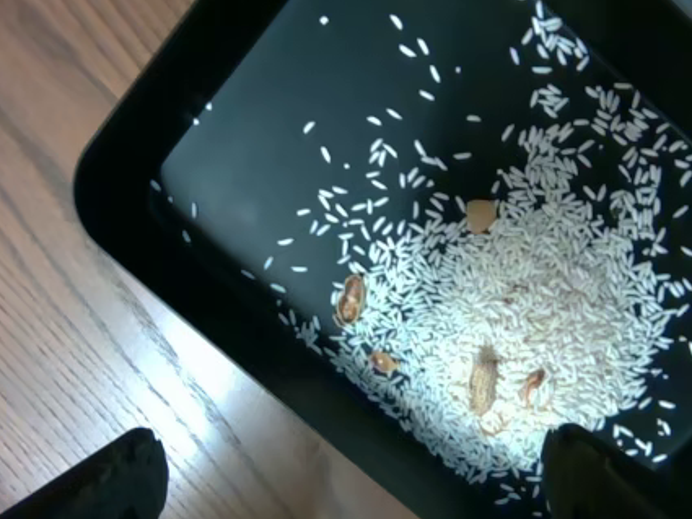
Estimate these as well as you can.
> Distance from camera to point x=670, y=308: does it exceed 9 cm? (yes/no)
yes
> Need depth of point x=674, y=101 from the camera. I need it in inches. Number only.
7.8
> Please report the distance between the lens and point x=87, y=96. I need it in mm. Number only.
227
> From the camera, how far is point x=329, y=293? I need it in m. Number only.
0.227
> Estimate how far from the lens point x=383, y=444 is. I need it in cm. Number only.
22.1
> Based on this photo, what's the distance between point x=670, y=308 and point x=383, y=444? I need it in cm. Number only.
13.2
